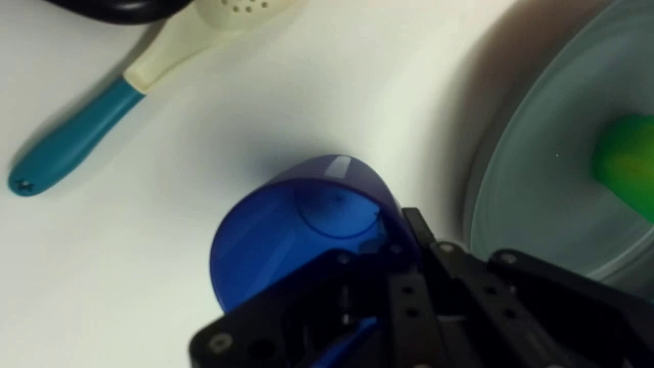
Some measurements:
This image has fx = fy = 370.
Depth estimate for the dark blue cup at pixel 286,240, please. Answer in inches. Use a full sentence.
Seen from the camera, the dark blue cup at pixel 286,240 lies at a depth of 7.5 inches.
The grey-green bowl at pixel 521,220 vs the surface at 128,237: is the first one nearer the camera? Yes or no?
no
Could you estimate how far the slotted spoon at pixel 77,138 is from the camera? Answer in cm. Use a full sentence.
The slotted spoon at pixel 77,138 lies at roughly 15.7 centimeters from the camera.
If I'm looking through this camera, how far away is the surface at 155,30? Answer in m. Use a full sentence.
From the viewpoint of this photo, the surface at 155,30 is 0.157 meters away.
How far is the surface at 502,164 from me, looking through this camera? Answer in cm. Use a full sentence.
The surface at 502,164 appears at a camera distance of 23.5 centimeters.
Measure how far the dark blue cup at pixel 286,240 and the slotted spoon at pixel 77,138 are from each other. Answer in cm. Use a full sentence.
The distance separating the dark blue cup at pixel 286,240 and the slotted spoon at pixel 77,138 is roughly 10.1 centimeters.
